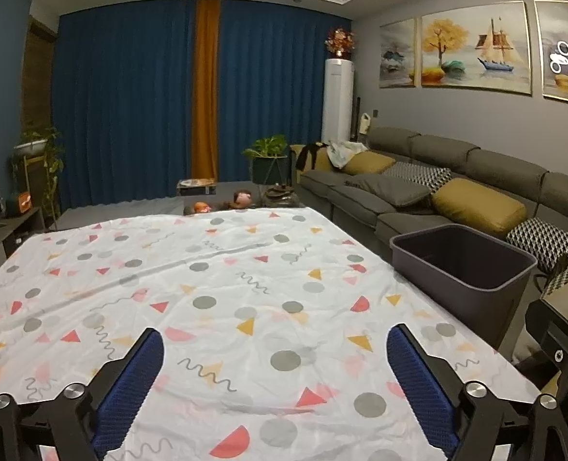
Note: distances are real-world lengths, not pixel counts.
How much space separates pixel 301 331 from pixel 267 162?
4.052ft

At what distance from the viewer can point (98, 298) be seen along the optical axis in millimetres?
357

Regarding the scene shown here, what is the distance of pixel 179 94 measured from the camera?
2.86m

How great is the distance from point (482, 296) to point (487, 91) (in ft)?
7.33

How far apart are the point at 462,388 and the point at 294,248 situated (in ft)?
1.62

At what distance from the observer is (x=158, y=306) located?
35.7cm

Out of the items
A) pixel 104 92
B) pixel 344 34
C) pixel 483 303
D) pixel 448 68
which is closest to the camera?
pixel 483 303

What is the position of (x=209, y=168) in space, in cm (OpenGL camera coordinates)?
(-85.0, 72.1, -325.2)

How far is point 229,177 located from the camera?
11.095 feet

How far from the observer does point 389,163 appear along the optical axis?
2.42 m

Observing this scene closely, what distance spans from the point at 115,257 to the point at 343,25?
400.0 cm

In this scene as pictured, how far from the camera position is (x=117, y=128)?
8.913ft

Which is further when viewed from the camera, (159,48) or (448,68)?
(159,48)

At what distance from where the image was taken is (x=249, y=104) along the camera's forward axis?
317.2cm

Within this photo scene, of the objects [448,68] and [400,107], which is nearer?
[448,68]

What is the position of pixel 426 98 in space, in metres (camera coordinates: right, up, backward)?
(1.335, 1.261, -2.349)

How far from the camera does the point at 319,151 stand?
9.504 feet

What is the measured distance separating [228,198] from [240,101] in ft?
6.34

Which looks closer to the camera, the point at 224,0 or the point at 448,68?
the point at 448,68

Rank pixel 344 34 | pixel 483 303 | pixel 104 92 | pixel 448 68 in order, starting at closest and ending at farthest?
1. pixel 483 303
2. pixel 448 68
3. pixel 104 92
4. pixel 344 34

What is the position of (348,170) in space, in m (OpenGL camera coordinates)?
(0.602, 0.567, -2.669)

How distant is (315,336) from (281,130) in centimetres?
336.1

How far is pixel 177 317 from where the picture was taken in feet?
1.12
